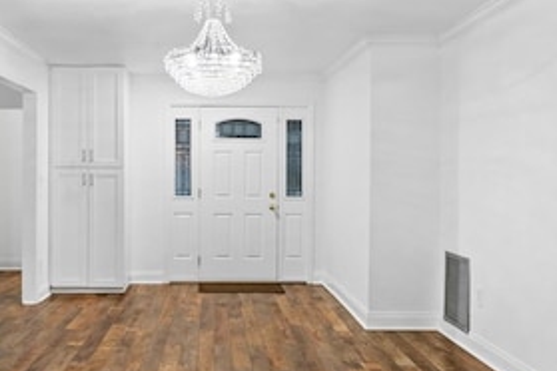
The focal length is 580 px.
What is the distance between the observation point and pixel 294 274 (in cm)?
707

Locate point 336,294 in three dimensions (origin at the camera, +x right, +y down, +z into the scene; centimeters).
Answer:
(61, 117, 630)

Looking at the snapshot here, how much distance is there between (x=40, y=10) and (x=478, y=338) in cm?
397

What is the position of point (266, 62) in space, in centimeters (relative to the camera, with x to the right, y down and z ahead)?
(-14, -132, 624)

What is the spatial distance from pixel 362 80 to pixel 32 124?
331 cm

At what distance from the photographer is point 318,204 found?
706 centimetres

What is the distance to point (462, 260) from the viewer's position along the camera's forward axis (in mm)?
4662

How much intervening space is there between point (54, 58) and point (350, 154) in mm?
3148

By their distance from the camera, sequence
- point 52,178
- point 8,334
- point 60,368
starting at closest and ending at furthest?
1. point 60,368
2. point 8,334
3. point 52,178

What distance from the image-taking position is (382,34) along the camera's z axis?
4882mm

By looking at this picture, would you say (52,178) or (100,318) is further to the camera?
(52,178)

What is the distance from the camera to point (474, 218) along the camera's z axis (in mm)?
4484

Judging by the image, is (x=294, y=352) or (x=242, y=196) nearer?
(x=294, y=352)

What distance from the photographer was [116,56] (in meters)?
5.76

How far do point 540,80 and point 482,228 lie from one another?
1.23 meters

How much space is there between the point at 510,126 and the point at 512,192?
17.3 inches

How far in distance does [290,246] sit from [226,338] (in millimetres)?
2510

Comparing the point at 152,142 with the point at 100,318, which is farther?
the point at 152,142

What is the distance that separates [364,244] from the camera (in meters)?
5.21

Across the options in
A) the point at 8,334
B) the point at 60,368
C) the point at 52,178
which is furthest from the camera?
the point at 52,178

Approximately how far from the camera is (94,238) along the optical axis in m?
6.23

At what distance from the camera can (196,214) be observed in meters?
6.97

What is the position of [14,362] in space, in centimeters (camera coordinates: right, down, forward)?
(-184, 123, 397)
